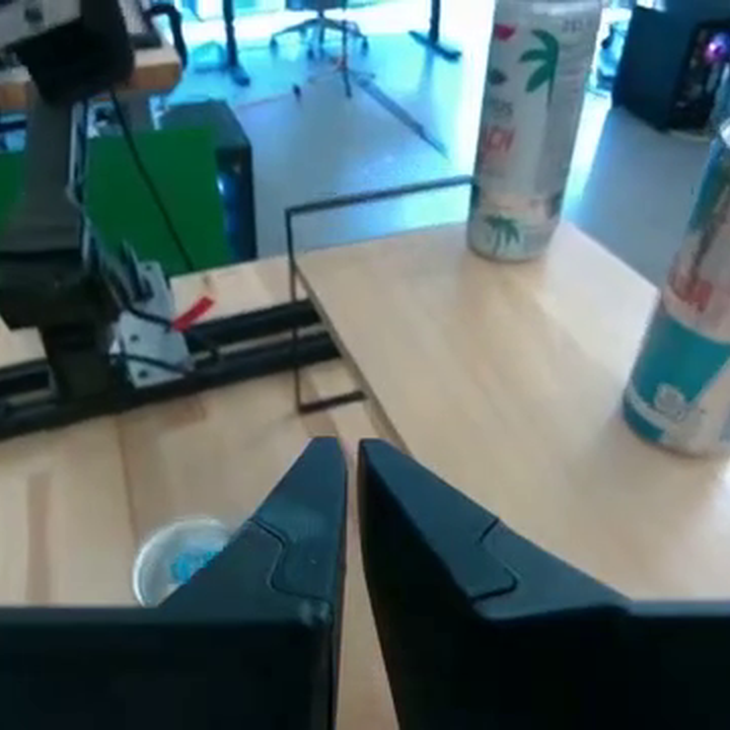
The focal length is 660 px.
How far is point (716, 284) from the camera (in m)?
0.246
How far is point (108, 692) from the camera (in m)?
0.035
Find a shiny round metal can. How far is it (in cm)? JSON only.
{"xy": [179, 548], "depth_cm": 28.3}
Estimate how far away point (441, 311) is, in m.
0.388
